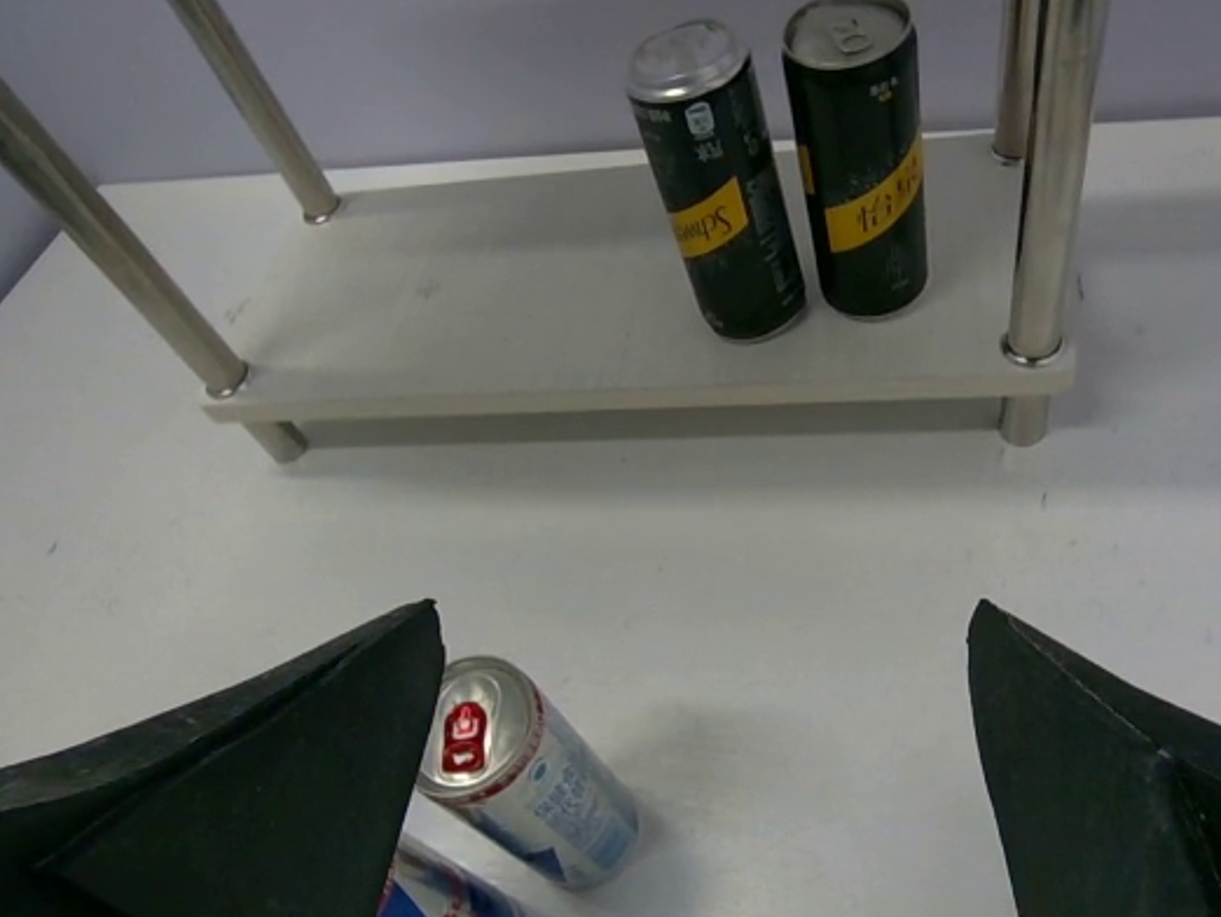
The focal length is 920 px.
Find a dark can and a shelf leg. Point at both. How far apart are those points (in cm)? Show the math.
Dark can: at (695, 94), depth ≈ 37.4 cm
Shelf leg: at (122, 270), depth ≈ 46.6 cm
Offset across the image ≈ 30.1 cm
Depth offset = 46.6 − 37.4 = 9.2 cm
Distance = √(offset across the image² + depth offset²) = √(30.1² + 9.2²) = 31.5 cm
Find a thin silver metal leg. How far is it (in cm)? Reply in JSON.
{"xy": [242, 78], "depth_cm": 54.9}
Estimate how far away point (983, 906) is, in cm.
37.3
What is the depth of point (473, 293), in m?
0.552
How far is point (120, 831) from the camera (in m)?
0.074
